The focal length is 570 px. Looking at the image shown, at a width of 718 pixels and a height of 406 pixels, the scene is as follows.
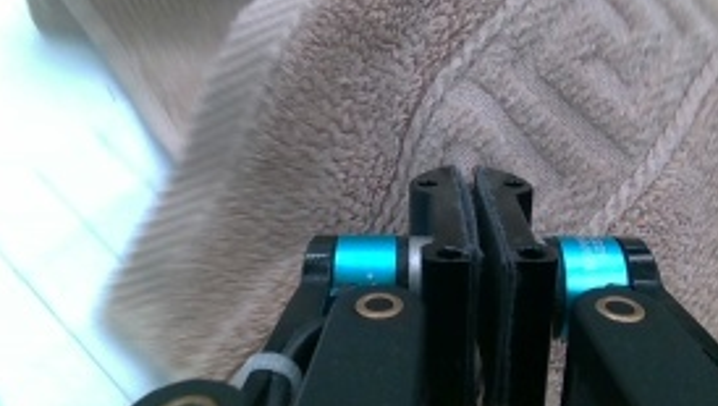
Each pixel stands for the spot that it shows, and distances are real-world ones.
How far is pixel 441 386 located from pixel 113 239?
112mm

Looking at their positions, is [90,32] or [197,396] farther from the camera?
[90,32]

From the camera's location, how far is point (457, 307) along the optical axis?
0.265 ft

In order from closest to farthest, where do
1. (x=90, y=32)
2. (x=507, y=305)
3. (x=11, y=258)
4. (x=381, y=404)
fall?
(x=381, y=404) → (x=507, y=305) → (x=11, y=258) → (x=90, y=32)

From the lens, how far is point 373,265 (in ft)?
0.278

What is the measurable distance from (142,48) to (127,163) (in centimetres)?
4.6

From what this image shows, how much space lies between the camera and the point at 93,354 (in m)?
0.145

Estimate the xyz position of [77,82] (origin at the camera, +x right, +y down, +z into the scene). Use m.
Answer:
(-0.090, -0.039, 0.189)

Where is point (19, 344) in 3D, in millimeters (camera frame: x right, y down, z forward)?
(-82, 34, 146)

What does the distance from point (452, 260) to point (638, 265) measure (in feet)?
0.089

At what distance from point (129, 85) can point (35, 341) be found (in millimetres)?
84

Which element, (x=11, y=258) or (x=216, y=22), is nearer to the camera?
(x=11, y=258)

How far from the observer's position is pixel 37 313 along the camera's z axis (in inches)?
5.92

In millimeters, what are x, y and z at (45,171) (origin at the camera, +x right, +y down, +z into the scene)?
(-90, -9, 172)

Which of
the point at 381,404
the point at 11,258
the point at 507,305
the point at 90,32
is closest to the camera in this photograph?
the point at 381,404

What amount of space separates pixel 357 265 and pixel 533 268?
1.00 inches

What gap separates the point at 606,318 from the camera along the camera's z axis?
2.68 inches

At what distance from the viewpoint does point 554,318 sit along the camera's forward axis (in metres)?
0.080

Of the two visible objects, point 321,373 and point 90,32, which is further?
point 90,32

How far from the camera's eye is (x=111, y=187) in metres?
0.170

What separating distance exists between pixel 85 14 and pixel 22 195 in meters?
0.062

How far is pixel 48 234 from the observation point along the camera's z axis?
0.162m

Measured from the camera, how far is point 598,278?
79 millimetres
